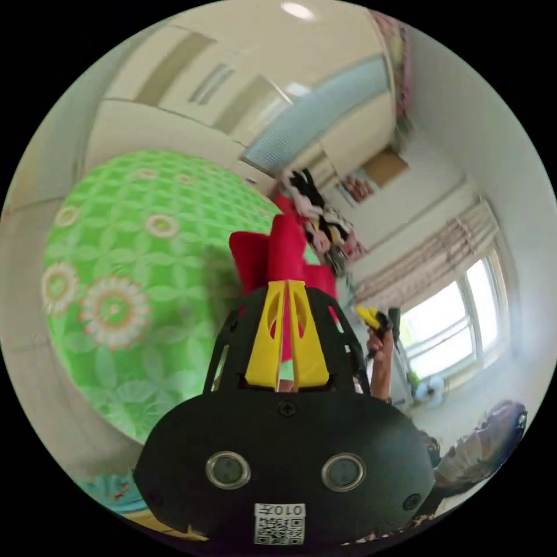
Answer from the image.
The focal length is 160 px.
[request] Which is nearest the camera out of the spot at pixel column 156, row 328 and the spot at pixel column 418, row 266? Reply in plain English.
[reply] Pretty sure it's the spot at pixel column 156, row 328.
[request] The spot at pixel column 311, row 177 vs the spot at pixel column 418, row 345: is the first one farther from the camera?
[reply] nope
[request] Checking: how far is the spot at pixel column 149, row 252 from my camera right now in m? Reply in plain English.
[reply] Looks like 0.28 metres.
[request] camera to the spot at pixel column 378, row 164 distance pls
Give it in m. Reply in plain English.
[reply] Estimated at 1.80 metres.
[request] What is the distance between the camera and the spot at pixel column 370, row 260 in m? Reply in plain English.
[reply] 2.14 metres or so.
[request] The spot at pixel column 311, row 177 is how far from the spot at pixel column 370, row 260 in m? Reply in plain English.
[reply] The distance is about 1.44 metres.
